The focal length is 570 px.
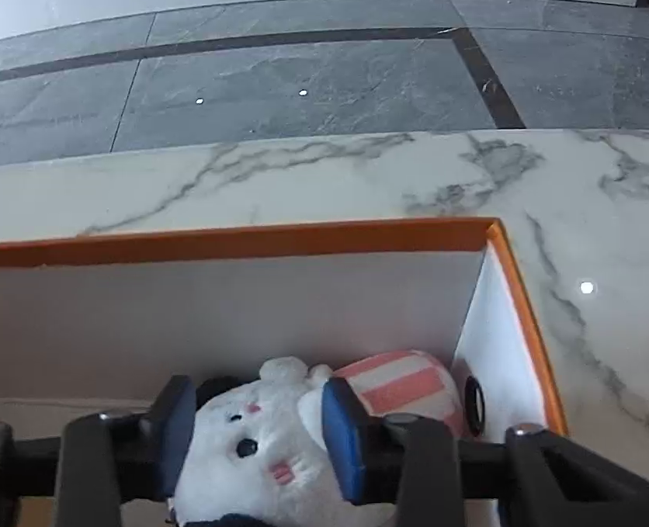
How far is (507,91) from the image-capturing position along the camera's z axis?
1.093m

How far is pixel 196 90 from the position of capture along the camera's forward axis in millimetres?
1110

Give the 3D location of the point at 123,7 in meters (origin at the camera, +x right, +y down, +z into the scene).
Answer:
(-0.503, -0.662, 1.332)

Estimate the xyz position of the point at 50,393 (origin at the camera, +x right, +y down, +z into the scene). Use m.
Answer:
(-0.124, 0.060, 0.242)

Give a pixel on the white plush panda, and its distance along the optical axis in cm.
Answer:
(251,459), 16.7 cm

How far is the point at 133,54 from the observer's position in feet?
4.005

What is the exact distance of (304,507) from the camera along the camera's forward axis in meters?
0.146

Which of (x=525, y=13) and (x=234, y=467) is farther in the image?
(x=525, y=13)

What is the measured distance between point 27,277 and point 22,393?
9.3 centimetres

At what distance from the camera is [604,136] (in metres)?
0.381

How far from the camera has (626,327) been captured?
0.915ft

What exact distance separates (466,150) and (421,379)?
21.0cm

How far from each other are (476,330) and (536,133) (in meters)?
0.235

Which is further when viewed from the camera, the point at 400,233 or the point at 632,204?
the point at 632,204

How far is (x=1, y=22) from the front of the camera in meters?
1.300

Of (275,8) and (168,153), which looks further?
(275,8)

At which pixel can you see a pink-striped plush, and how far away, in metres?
[398,386], 0.198 metres

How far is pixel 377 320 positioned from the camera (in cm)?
20.8

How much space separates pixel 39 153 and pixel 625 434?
106.2 centimetres
